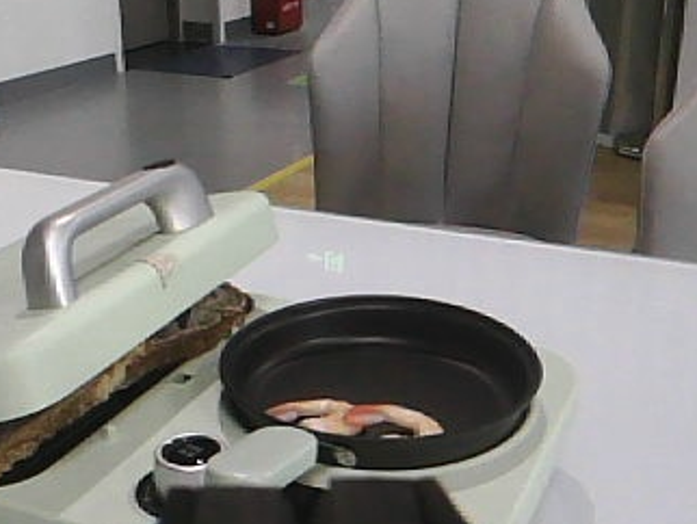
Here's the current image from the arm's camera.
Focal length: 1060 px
Q1. From pixel (667, 234), how far is the shrimp at (351, 414)?
[A] 1.35 m [B] 2.18 m [C] 0.84 m
A1. [C]

Q2. the depth at the shrimp at (351, 414)?
[A] 0.51 m [B] 0.21 m [C] 0.33 m
A2. [A]

Q3. distance from camera to pixel (332, 92)?
[A] 15.84 m [B] 1.77 m [C] 7.63 m [D] 3.68 m
A3. [B]

